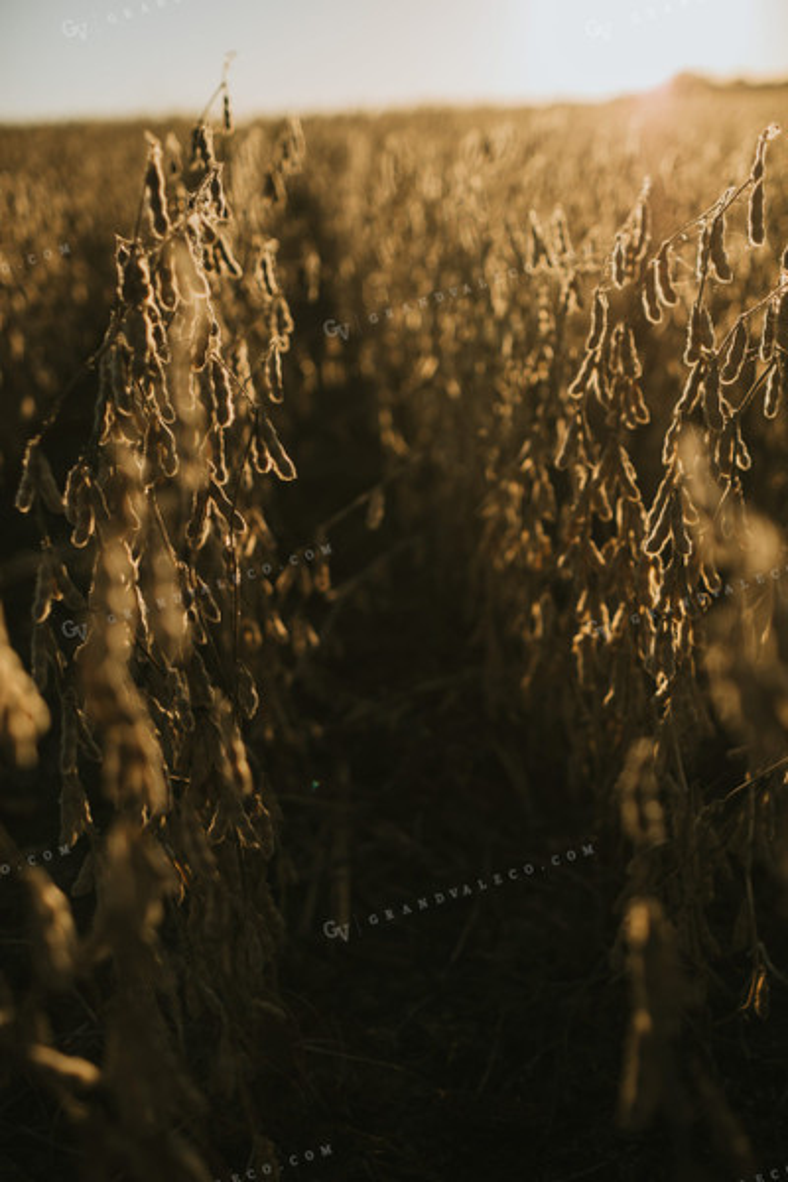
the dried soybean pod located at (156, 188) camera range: 0.728 m.
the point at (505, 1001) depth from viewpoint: 0.866 m.
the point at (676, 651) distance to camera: 0.754 m.
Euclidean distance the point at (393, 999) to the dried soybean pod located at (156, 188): 0.445 m.
